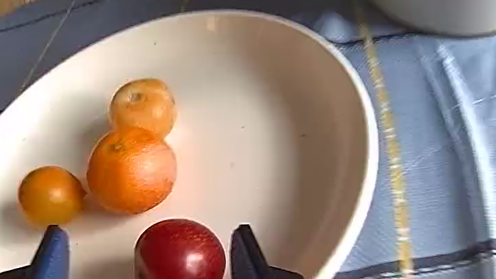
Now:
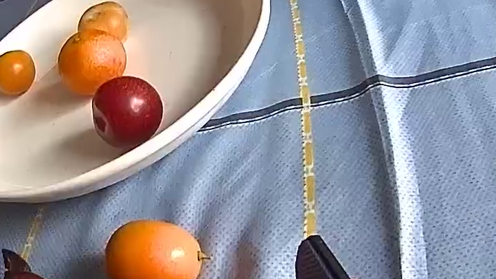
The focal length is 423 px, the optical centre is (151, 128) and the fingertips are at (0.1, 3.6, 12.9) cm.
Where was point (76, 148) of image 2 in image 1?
out of view
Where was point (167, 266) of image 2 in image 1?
out of view
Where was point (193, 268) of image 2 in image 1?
out of view
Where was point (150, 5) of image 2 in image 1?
[202, 83]
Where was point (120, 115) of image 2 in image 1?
[170, 274]
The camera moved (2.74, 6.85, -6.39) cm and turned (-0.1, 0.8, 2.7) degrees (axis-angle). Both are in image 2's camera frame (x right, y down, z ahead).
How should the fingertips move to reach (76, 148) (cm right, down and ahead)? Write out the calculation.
In image 1: out of view, so can't triangulate
Depth ≈ 26.1 cm
Right of the camera = (x - centre x) · depth / focal length = (76 - 151) · 26.1 / 423 = -4.6 cm
Down from the camera = (y - centre y) · depth / focal length = (148 - 128) · 26.1 / 423 = 1.2 cm
Offset = (right, down, depth) - fingertips = (-4.6, 1.2, 26.1) - (0.1, 3.6, 12.9) = (-4.7, -2.4, 13.2) cm
Between the fingers? no
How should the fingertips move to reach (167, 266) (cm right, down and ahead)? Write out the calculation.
In image 1: out of view, so can't triangulate
Depth ≈ 15.9 cm
Right of the camera ≈ 0.6 cm
Down from the camera ≈ 5.4 cm
Offset = (right, down, depth) - fingertips = (0.6, 5.4, 15.9) - (0.1, 3.6, 12.9) = (0.5, 1.8, 3.0) cm
Between the fingers? no
